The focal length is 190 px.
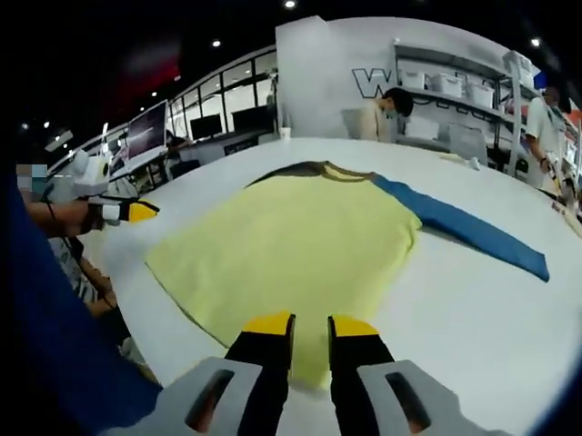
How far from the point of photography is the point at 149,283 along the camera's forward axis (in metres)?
0.192

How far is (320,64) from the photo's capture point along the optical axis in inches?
77.56

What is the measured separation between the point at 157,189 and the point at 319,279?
71.6 cm

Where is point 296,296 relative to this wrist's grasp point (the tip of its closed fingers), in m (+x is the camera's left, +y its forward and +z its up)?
(0.018, 0.048, -0.010)

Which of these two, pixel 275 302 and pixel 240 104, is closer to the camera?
pixel 275 302

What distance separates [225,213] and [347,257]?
0.230 m

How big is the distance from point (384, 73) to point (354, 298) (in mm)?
2868

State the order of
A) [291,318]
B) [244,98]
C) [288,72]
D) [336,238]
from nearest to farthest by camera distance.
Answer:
1. [291,318]
2. [336,238]
3. [288,72]
4. [244,98]

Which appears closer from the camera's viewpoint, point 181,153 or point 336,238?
point 336,238

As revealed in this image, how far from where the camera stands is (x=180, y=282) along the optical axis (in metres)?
0.194

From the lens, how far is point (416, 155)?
69.1 cm

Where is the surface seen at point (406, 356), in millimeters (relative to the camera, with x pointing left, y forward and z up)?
(-84, 114, -104)

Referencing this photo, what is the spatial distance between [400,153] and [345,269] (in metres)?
0.742

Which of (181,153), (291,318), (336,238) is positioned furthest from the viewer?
(181,153)

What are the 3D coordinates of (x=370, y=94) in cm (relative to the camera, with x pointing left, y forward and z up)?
(-92.1, 206.2, 182.4)

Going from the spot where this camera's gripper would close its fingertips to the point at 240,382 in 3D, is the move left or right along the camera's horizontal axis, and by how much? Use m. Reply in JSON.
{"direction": "left", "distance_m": 0.032}

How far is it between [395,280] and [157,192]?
74.5cm

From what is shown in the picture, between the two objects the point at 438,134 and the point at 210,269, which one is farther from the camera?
the point at 438,134

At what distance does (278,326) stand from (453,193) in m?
0.487

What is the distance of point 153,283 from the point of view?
7.59 inches

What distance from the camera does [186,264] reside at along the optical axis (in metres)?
0.221

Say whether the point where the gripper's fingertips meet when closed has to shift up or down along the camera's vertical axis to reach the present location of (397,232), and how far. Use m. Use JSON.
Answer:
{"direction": "up", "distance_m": 0.050}

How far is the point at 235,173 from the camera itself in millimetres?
561

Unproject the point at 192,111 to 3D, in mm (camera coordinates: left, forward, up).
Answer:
(3194, 4121, 3370)

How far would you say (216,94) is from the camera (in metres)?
3.549

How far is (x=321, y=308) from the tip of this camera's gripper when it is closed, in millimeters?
38

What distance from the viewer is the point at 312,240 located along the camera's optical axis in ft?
0.814
